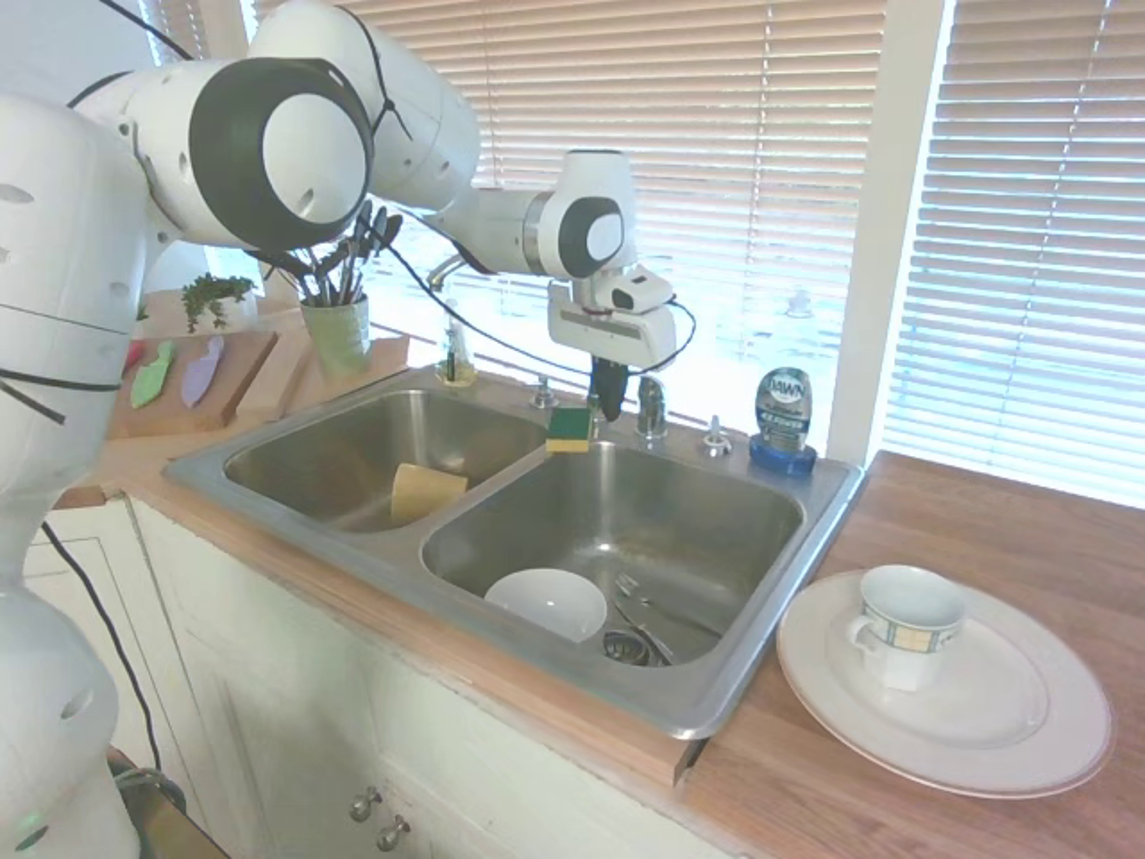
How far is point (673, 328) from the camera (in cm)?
83.9
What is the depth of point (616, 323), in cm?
86.6
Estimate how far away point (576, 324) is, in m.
0.918
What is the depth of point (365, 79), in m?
0.471
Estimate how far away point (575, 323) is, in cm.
91.9
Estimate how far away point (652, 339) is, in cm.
82.2
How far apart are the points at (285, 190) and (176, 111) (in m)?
0.069
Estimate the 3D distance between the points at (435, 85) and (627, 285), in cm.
35.4
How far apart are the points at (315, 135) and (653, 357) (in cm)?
51.4
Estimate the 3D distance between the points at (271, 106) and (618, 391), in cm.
61.3
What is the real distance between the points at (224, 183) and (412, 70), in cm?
19.4
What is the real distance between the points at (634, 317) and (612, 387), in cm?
12.8
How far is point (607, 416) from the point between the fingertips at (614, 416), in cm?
1.2
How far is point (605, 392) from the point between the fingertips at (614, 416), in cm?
4.1
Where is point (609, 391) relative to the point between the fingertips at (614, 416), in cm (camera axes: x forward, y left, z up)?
-3.0, 0.9, 3.3
